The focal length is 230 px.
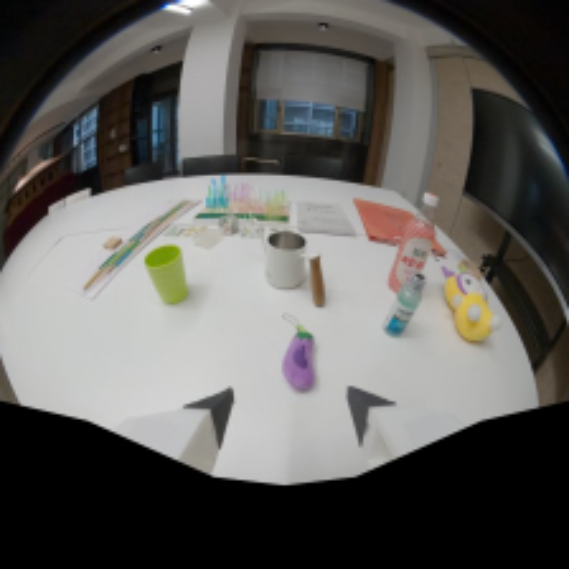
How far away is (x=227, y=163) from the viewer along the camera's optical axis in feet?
4.497

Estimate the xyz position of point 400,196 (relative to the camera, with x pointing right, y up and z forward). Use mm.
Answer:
(690, 534, 1122)

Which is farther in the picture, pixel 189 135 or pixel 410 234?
pixel 189 135

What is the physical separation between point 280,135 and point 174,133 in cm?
254.6

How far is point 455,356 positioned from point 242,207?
0.706 metres

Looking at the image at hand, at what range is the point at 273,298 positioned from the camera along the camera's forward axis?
0.405m

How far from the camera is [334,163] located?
153.3 centimetres

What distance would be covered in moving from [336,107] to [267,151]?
176.6cm

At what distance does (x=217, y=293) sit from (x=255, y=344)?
0.137 m

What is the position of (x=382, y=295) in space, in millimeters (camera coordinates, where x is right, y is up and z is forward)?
(201, -20, 428)

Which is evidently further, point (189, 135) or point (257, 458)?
point (189, 135)

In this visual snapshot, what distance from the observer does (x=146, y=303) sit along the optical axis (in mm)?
371

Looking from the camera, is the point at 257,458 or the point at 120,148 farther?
the point at 120,148

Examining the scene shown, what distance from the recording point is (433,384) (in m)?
0.268

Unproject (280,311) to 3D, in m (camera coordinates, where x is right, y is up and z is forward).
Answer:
(-0.007, -0.044, 0.383)

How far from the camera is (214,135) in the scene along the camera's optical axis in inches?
85.80

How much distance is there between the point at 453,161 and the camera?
154.8 cm

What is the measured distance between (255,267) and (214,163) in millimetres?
1315

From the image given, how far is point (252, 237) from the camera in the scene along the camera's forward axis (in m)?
0.575

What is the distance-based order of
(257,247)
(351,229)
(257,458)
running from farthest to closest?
(351,229) → (257,247) → (257,458)

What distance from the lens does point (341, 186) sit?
3.595 feet

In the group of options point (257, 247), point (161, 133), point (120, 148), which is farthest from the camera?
point (161, 133)

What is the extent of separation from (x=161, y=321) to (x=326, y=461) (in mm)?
335
